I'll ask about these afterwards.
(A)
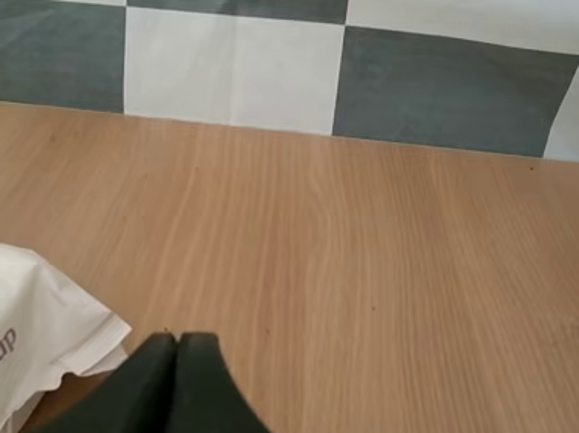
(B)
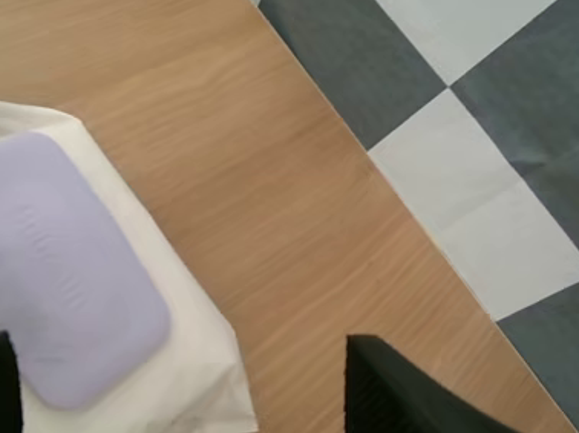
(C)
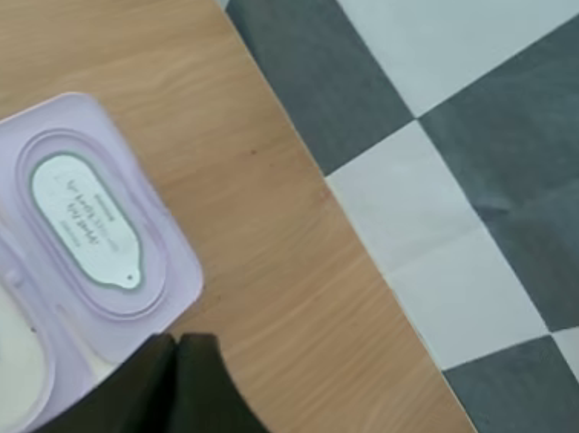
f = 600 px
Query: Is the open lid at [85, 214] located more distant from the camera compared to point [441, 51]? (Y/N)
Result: N.
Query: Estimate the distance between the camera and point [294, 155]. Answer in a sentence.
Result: The distance between the camera and point [294, 155] comes out to 42 centimeters.
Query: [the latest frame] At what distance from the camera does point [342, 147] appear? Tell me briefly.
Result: Point [342, 147] is at a depth of 41 centimeters.
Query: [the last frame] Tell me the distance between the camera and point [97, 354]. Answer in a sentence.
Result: Relative to the camera, point [97, 354] sits at a depth of 24 centimeters.
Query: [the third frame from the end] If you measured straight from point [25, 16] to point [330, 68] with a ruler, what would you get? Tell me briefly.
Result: From point [25, 16] to point [330, 68] it is 22 centimeters.
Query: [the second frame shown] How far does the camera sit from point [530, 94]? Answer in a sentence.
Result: The distance between the camera and point [530, 94] comes out to 38 centimeters.
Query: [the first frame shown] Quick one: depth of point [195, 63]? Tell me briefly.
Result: Point [195, 63] is at a depth of 43 centimeters.
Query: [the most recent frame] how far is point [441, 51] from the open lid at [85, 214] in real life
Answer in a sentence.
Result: A string stretched from the open lid at [85, 214] to point [441, 51] would measure 23 centimeters.
